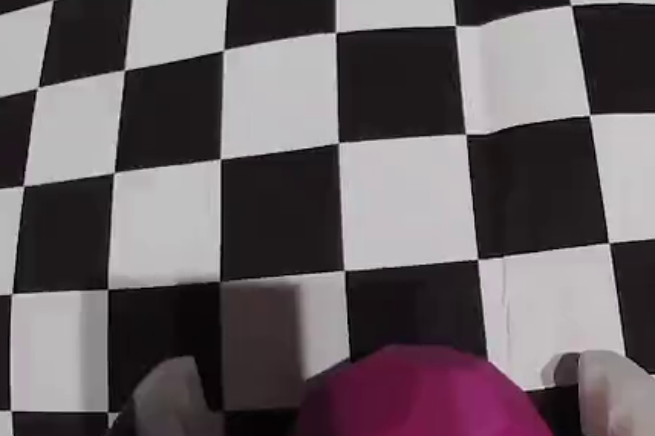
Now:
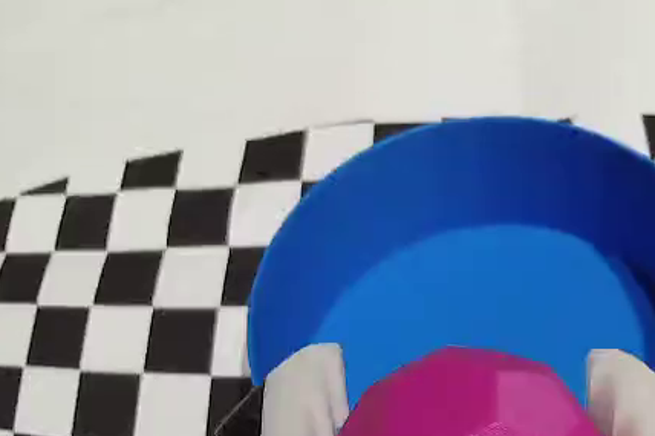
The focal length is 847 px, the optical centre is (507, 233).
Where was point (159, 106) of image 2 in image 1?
out of view
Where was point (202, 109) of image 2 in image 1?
out of view
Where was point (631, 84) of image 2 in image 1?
out of view
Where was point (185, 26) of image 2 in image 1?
out of view
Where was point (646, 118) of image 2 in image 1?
out of view
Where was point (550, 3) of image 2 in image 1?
out of view
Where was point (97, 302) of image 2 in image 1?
out of view
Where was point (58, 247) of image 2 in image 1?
out of view
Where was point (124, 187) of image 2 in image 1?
out of view
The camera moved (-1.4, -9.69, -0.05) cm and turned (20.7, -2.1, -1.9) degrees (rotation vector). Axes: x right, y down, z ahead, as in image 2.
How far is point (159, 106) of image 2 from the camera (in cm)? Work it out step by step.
Same point in image 1: out of view, so can't triangulate
Depth ~ 25.6 cm
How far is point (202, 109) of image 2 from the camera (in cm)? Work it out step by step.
Same point in image 1: out of view, so can't triangulate
Depth ~ 25.4 cm
